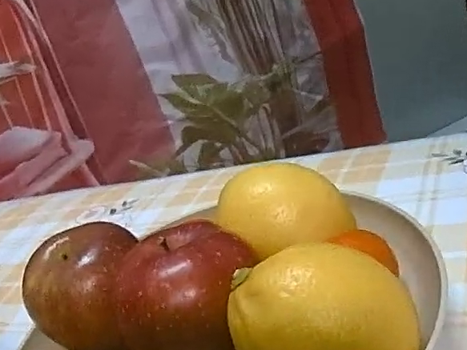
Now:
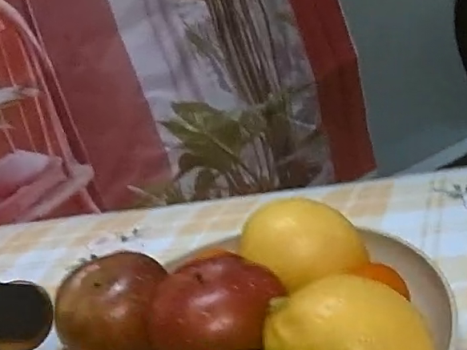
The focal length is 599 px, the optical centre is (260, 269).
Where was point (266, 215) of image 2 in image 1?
[243, 180]
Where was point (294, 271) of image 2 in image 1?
[270, 240]
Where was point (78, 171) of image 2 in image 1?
[78, 146]
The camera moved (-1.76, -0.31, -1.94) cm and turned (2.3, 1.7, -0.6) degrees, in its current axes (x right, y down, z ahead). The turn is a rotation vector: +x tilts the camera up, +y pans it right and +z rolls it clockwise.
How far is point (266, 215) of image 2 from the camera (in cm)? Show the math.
Match in image 1: (243, 180)
Lens distortion: small
With the camera's turn undone = (243, 180) rotated by (-2.3, -1.7, 0.6) degrees = (226, 204)
Shift in x = 226 - 266 = -40 px
Pixels from centre = 226 - 260 = -34 px
Depth = (focal length * move right - pixels from centre * move ahead) / shift = (599 * (-1.76) - (-34) * (-1.94)) / (-40) = (-1054.24 - 65.96) / (-40) = -1120.2 / (-40) = 28.0 cm
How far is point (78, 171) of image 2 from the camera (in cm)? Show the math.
Match in image 1: (78, 146)
Lens distortion: too large to triangulate
Depth ≈ 79.1 cm
